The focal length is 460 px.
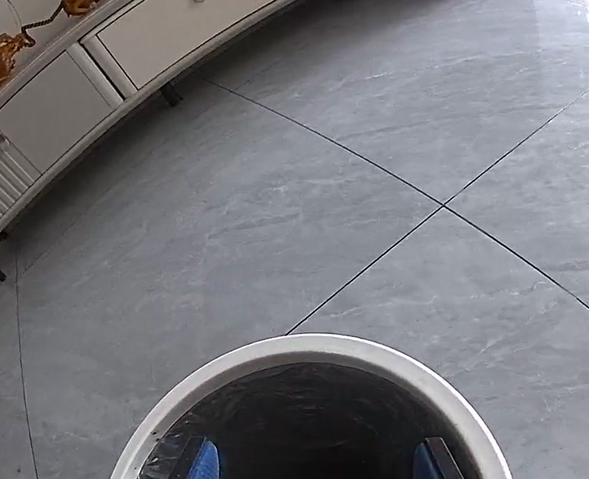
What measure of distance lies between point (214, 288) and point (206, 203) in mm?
232

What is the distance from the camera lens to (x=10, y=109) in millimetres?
1004

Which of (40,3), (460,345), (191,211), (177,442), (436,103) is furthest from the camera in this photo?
(40,3)

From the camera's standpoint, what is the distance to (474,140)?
28.14 inches

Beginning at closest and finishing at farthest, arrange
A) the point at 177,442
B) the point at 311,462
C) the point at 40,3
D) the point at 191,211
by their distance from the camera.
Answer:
the point at 177,442 < the point at 311,462 < the point at 191,211 < the point at 40,3

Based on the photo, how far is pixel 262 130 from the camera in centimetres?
100.6

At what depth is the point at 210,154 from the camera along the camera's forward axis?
3.393ft

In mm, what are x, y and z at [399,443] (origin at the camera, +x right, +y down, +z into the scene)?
(68, 129, 270)

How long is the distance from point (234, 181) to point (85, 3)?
763mm

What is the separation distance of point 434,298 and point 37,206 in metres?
1.346

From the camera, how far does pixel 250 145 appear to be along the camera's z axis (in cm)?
98.2

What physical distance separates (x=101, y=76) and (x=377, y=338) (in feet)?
3.297

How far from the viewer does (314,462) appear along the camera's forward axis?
340 millimetres

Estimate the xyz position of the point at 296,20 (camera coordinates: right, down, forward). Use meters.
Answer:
(0.000, -0.749, 1.445)

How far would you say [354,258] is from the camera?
647mm

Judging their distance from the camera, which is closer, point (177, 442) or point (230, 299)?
point (177, 442)

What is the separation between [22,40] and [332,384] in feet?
4.393

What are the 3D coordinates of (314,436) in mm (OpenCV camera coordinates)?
(14, 144, 317)

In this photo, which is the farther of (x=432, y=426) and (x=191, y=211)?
(x=191, y=211)

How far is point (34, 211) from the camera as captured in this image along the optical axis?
4.499ft

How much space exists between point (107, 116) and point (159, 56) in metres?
0.213

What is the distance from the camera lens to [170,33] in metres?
1.150
